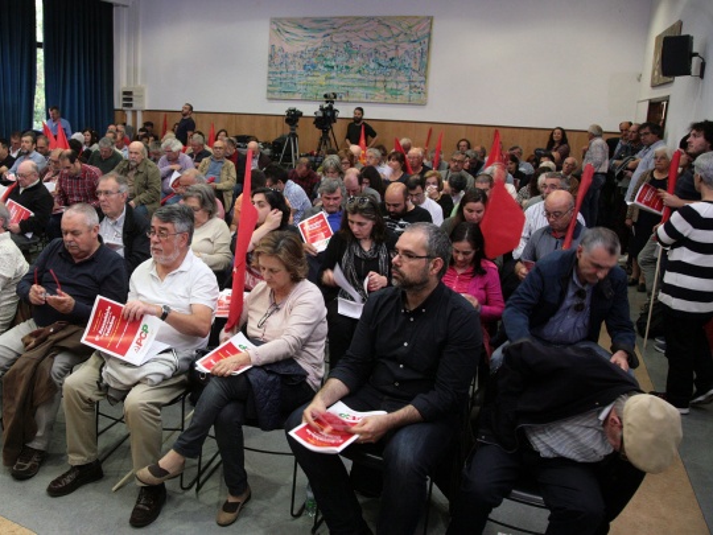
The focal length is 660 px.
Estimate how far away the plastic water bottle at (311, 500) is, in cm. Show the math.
Edges: (309, 484), (308, 516)
Physical span ≈ 13.5 cm
Span in the image = √((309 - 308)² + (516 - 484)²) = 32 px
Distance from the camera = focal length · physical span / span in the image = 660 · 13.5 / 32 = 278.4 cm
